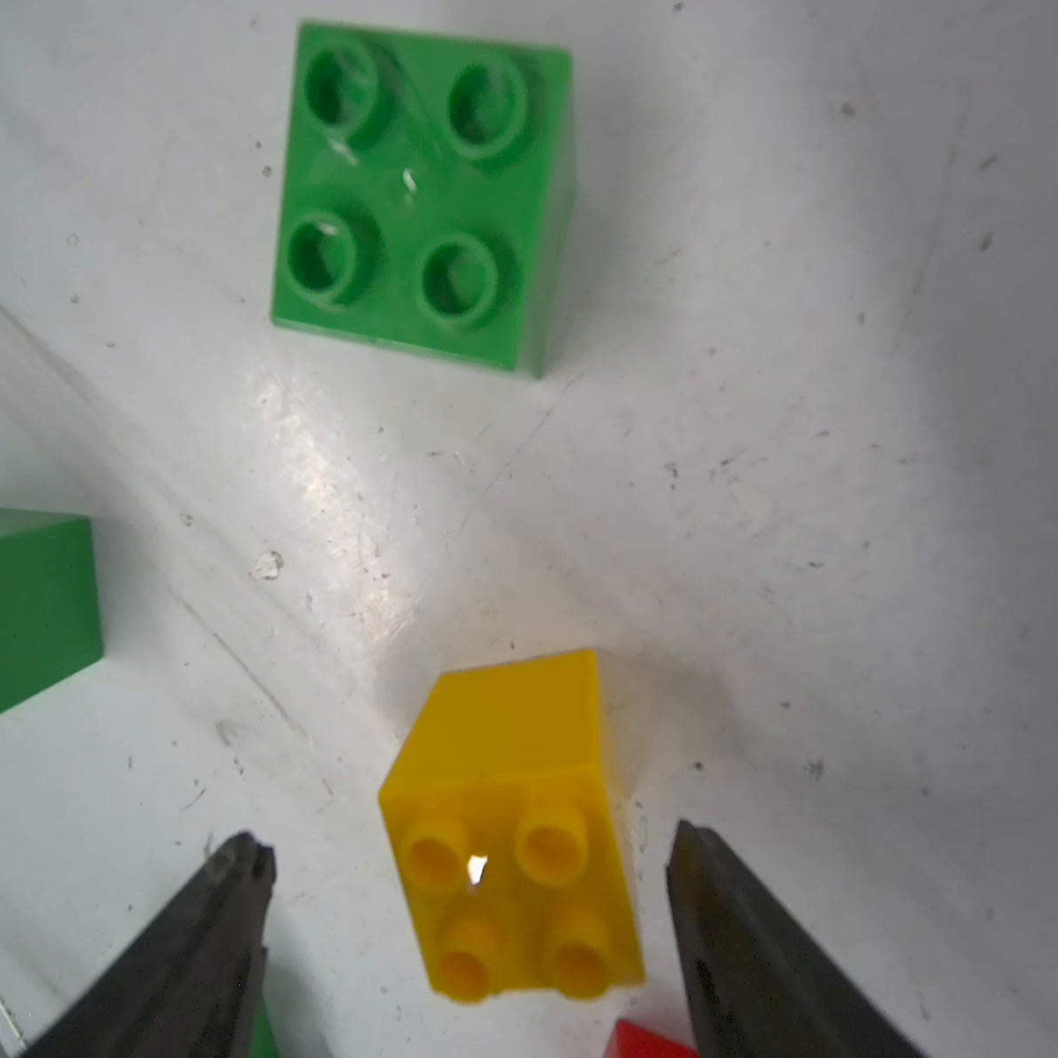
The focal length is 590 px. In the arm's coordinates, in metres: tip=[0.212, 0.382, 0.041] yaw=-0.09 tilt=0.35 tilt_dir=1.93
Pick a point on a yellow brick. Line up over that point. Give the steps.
Yellow brick: pixel (514, 824)
Going straight down, the gripper lands at: (471, 868)
Error right in the image: about 0.008 m
Error up in the image: about 0.016 m
Image right, in the arm's axes = (cos(yaw), sin(yaw)) = (cos(-0.09), sin(-0.09)) = (0.996, -0.090)
Image up, in the arm's axes = (-sin(yaw), cos(yaw)) = (0.090, 0.996)
Move = error right * image right + error up * image up = 0.008 * (0.996, -0.090) + 0.016 * (0.090, 0.996) = (0.009, 0.015) m
New position = tip + move = (0.212, 0.382) + (0.009, 0.015) = (0.221, 0.397) m
Distance to move = sqrt(0.009^2 + 0.015^2) = 0.017 m
Lined up to begin with (within 0.02 m)? 0.017 < 0.02, so yes
